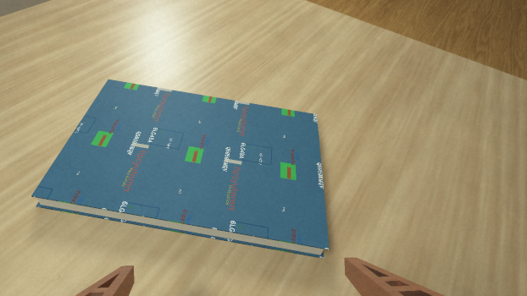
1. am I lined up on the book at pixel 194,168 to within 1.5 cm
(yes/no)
No.
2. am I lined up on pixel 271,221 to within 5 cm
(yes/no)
Yes.
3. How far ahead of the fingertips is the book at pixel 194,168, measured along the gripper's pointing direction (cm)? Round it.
Roughly 10 cm.
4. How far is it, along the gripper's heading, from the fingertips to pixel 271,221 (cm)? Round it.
Roughly 8 cm.
